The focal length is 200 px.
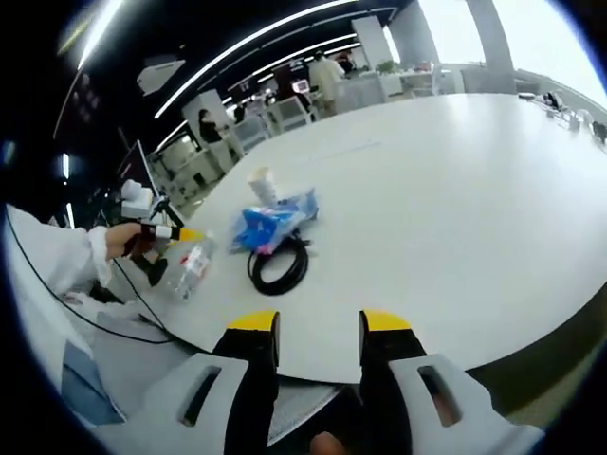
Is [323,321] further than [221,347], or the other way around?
[323,321]

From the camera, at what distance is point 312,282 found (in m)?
0.275

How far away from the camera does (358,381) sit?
0.152m

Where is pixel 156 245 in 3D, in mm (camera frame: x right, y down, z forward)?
(-313, 48, 308)

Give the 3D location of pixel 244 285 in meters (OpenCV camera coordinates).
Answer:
(-0.120, 0.109, 0.316)

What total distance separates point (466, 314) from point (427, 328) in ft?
0.158

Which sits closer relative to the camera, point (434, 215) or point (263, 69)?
point (434, 215)

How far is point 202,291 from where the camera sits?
0.344m

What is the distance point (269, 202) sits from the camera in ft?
1.571

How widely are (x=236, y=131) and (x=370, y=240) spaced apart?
122.85 inches

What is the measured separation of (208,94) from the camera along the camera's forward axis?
421.5 cm

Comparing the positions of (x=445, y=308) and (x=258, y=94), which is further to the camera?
(x=258, y=94)

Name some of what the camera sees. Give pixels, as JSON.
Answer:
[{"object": "cable coil", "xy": [278, 265]}]

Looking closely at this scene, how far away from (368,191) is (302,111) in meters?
2.570

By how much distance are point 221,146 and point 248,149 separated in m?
0.830

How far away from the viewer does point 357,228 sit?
0.320 metres

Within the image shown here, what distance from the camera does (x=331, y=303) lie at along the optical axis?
0.238m

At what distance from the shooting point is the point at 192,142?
430.6 centimetres
